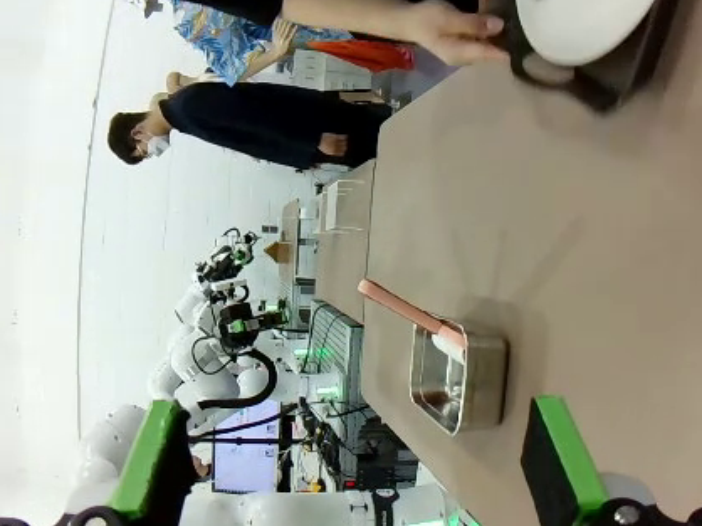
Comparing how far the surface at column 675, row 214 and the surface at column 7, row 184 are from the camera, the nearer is the surface at column 675, row 214.
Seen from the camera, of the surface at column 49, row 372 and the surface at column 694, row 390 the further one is the surface at column 49, row 372.
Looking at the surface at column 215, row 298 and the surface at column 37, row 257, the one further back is the surface at column 37, row 257.
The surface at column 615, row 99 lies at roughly 49 cm from the camera.
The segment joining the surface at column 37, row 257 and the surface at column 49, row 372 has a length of 80 cm.
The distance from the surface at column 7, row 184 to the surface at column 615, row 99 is 421 cm.
